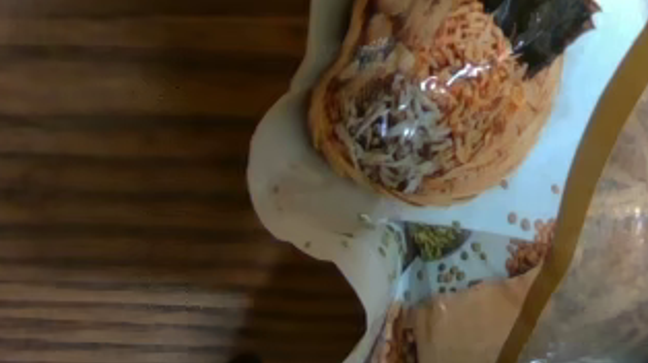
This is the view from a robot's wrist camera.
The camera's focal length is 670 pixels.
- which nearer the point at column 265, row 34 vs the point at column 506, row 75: The point at column 506, row 75.
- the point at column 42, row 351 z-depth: 4.7 inches.
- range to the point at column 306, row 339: 4.7 inches.
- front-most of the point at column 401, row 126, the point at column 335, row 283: The point at column 401, row 126.
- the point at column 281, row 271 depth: 4.5 inches.
